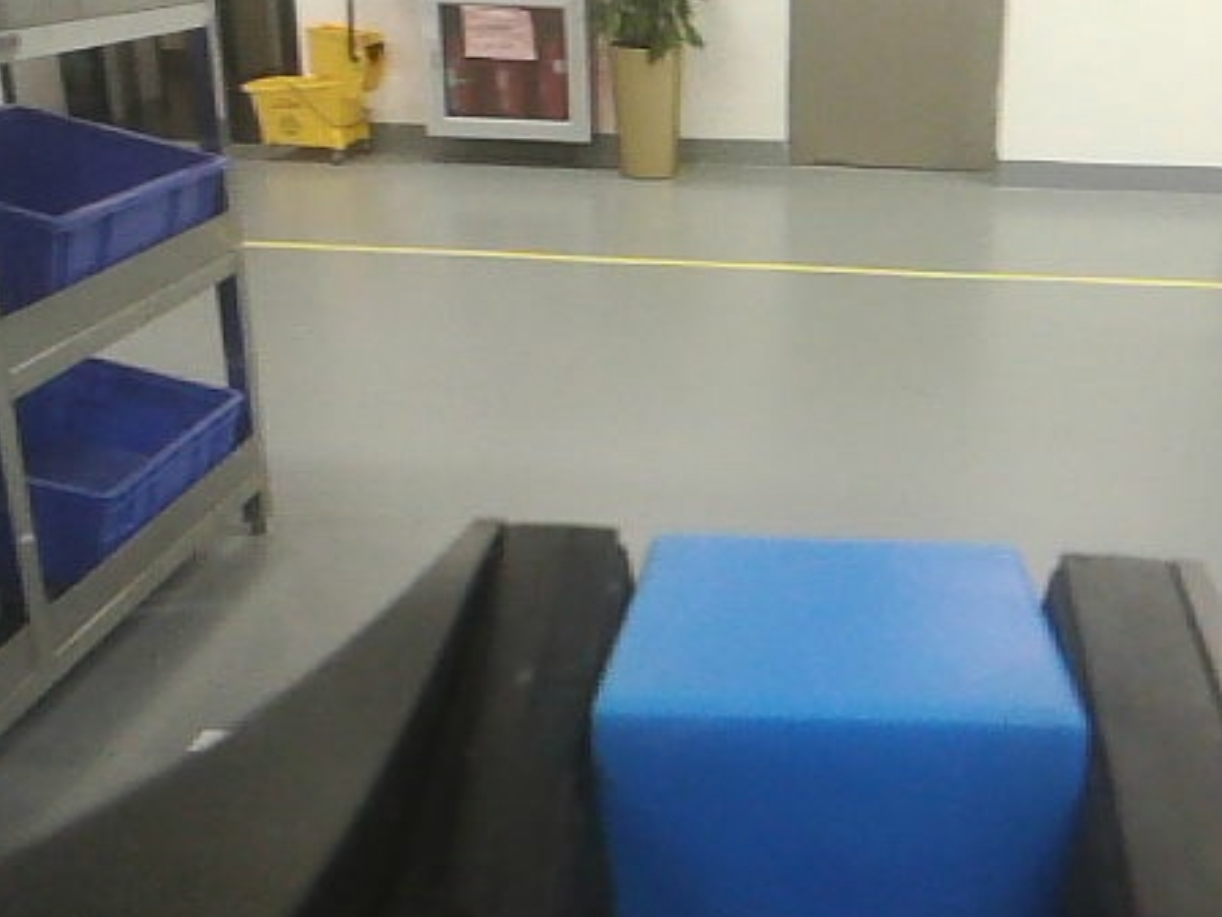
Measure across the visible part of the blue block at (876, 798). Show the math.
True size ≈ 3.1 cm
Endpoints: (602, 798), (1079, 798)
Apparent size = 1079 - 602 = 477 px
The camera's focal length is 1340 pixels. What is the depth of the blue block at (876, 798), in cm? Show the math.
Depth = focal length × true size / apparent size = 1340 × 3.1 / 477 = 8.7 cm
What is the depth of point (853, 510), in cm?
247.4
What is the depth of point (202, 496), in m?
2.11
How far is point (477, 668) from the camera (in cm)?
9.2
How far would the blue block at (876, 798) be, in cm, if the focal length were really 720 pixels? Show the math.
Depth = focal length × true size / apparent size = 720 × 3.1 / 477 = 4.7 cm
